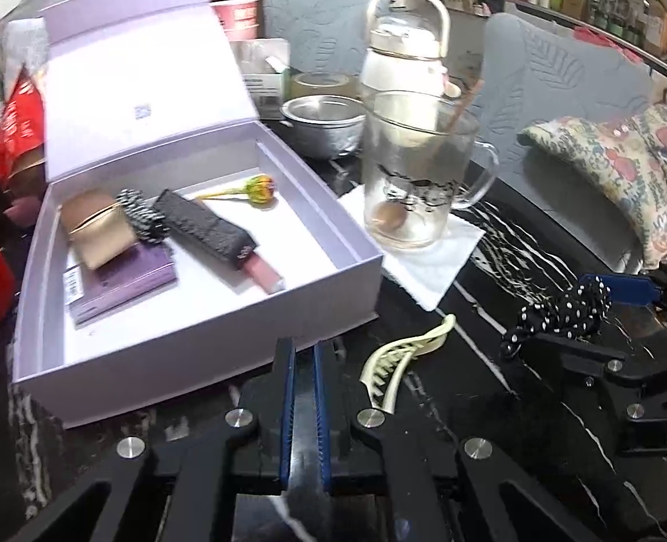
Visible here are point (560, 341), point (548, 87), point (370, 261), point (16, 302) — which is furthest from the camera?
point (548, 87)

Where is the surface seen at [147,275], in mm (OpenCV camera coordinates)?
(-133, 4, 226)

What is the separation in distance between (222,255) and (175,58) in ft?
0.843

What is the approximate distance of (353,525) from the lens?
14.4cm

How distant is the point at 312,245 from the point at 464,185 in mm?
198

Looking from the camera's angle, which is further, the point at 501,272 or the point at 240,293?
the point at 501,272

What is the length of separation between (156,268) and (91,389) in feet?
0.352

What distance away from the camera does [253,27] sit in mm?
425

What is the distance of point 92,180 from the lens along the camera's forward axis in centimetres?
26.6

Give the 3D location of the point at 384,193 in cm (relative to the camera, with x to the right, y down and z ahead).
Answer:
(3.7, -5.6, 24.7)

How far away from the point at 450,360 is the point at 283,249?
0.495 ft

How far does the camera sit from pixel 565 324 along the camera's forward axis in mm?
143

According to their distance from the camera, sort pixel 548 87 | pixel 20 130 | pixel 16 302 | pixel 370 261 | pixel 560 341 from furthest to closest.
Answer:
pixel 548 87, pixel 20 130, pixel 16 302, pixel 370 261, pixel 560 341

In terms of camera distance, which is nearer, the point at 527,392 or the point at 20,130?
the point at 527,392

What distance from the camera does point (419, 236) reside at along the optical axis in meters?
0.269

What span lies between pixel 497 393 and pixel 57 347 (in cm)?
29.5

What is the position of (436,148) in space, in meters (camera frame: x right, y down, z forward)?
(0.066, -0.077, 0.205)

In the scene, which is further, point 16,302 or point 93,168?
point 93,168

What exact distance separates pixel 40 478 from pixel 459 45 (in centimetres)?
247.1

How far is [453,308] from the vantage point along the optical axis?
24.5 centimetres

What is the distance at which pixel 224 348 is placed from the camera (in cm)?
17.8

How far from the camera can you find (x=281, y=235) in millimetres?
285

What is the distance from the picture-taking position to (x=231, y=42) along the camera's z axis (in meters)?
0.406
